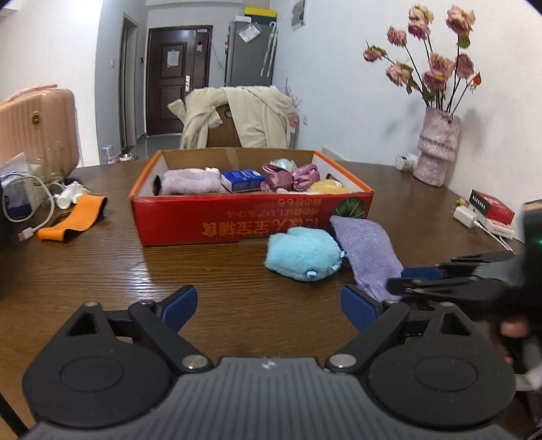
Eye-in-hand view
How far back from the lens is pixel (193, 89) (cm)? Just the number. 395.8
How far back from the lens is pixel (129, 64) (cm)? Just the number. 287.7
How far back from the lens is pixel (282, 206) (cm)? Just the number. 31.7
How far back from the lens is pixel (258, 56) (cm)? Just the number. 250.1
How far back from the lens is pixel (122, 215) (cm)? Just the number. 36.6
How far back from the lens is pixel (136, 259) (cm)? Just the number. 28.2
